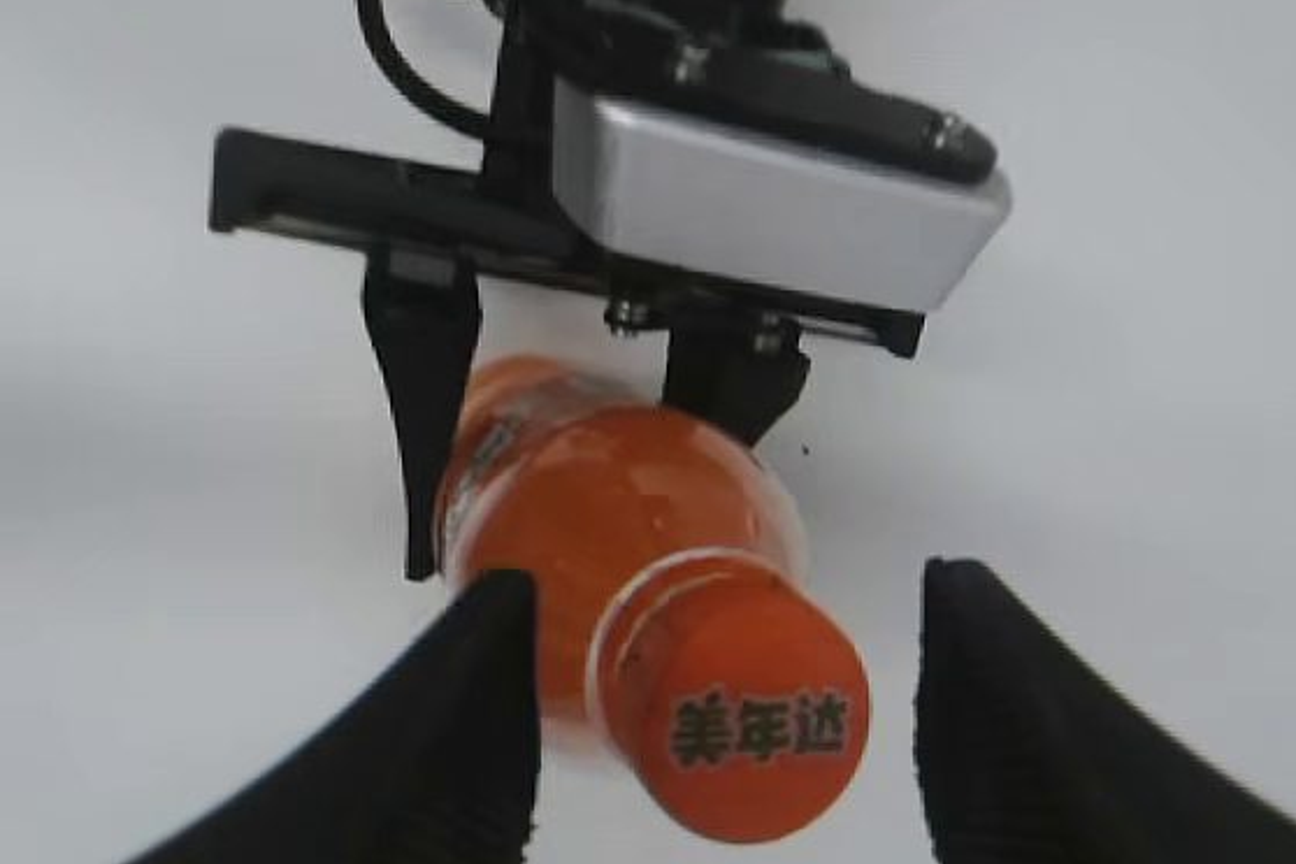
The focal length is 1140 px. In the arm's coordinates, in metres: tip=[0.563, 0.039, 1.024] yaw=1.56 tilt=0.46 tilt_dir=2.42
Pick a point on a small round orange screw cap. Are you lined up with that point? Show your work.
Small round orange screw cap: at (758, 718)
Going straight down, the gripper lands at: (695, 617)
Offset right in the image ≈ 0.007 m
Offset up in the image ≈ -0.012 m
Image right, in the arm's axes = (cos(yaw), sin(yaw)) = (cos(1.56), sin(1.56)) = (0.011, 1.000)
Image up, in the arm's axes = (-sin(yaw), cos(yaw)) = (-1.000, 0.011)
Move = offset right × image right + offset up × image up = 0.007 × (0.011, 1.000) + (-0.012) × (-1.000, 0.011) = (0.012, 0.007) m
Goal = tip + move = (0.563, 0.039) + (0.012, 0.007) = (0.575, 0.046) m
Length of the move = √(0.012² + 0.007²) = 0.014 m
Lined up (within 0.02 m)? 0.014 < 0.02, so yes
